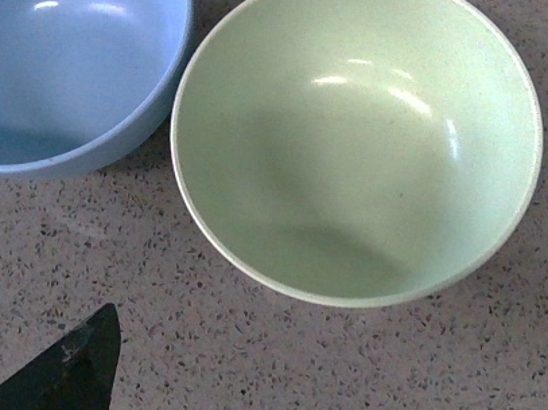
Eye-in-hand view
jaw alignment to the blue bowl near [32, 36]:
Left: 0.136 metres; up: 0.006 metres.
the green bowl near [358, 128] distance from fingertips:
0.162 metres.
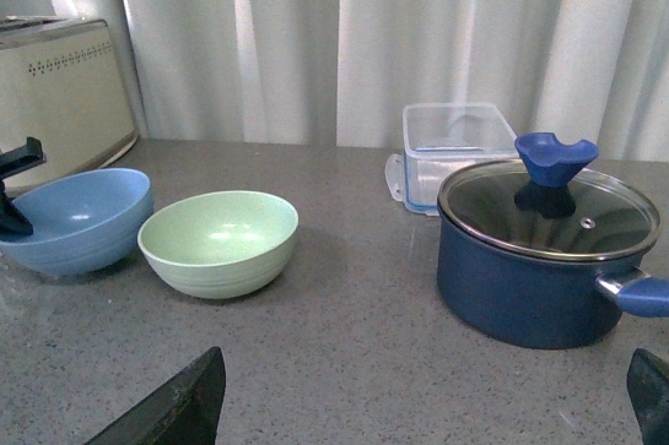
the green bowl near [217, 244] distance from fingertips:
0.418 metres.
